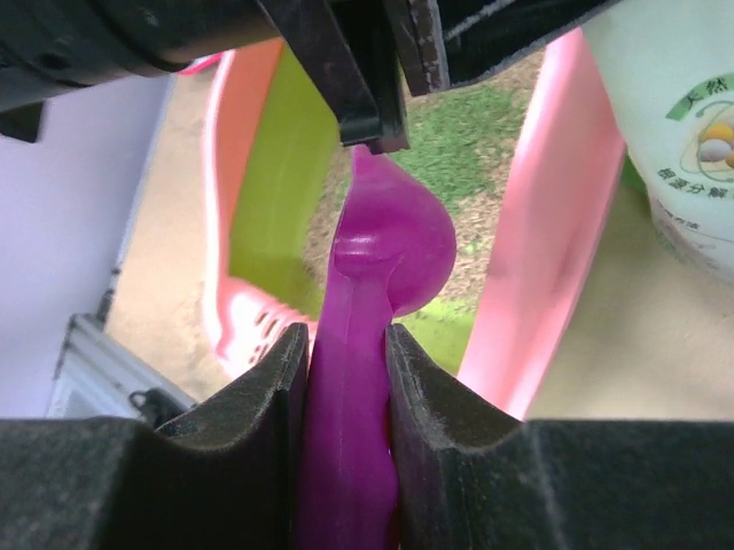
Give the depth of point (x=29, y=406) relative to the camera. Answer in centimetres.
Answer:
65.8 cm
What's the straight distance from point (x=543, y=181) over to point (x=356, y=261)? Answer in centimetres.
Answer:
12.4 cm
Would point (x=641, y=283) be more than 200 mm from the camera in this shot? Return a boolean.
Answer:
true
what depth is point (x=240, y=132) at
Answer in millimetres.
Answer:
396 mm
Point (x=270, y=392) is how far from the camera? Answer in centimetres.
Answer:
9.1 cm
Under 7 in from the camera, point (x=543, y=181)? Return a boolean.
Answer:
false
